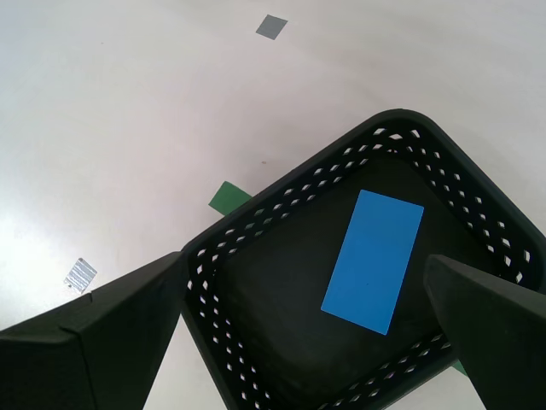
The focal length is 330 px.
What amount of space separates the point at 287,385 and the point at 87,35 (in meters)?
0.408

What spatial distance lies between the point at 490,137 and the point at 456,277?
0.202 meters

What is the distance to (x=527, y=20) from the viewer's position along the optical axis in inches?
10.23

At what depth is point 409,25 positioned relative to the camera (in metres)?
0.281

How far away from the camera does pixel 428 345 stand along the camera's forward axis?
0.686ft

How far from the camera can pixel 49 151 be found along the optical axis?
0.328m

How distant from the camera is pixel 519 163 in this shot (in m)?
0.235

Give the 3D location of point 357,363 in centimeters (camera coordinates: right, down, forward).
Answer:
(5.4, 10.8, 22.6)

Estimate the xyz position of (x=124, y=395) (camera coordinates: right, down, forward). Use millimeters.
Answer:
(-34, 41, 72)

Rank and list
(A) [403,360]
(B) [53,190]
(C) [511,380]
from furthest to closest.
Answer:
(B) [53,190], (A) [403,360], (C) [511,380]

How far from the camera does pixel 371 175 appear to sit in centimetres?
25.6

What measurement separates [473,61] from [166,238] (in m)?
0.289

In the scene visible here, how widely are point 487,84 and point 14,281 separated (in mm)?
438

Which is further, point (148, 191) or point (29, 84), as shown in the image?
point (29, 84)

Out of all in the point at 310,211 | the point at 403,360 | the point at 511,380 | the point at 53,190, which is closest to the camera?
the point at 511,380

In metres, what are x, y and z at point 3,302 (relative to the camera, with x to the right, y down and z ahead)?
(-0.248, 0.087, 0.295)

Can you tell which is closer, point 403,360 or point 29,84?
point 403,360

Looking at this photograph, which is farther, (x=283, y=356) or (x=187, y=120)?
(x=187, y=120)

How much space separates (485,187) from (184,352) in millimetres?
236

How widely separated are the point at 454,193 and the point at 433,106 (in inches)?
3.19

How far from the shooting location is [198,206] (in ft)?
0.917

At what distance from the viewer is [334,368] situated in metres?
0.228

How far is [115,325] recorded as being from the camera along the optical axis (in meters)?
0.067
